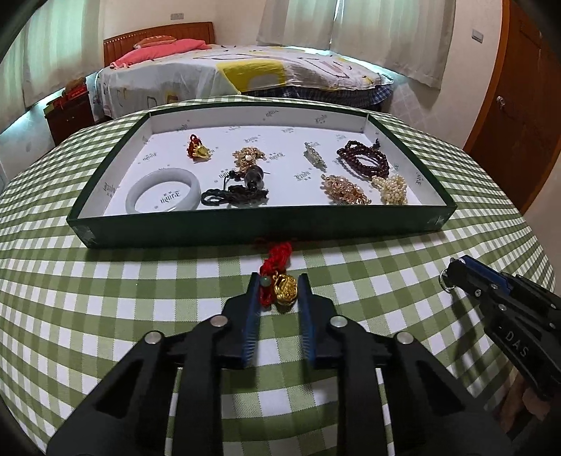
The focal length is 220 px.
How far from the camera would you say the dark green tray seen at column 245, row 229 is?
about 5.3 in

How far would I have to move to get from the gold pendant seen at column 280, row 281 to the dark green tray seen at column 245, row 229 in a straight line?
about 1.5 in

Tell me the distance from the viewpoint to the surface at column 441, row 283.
about 5.5 in

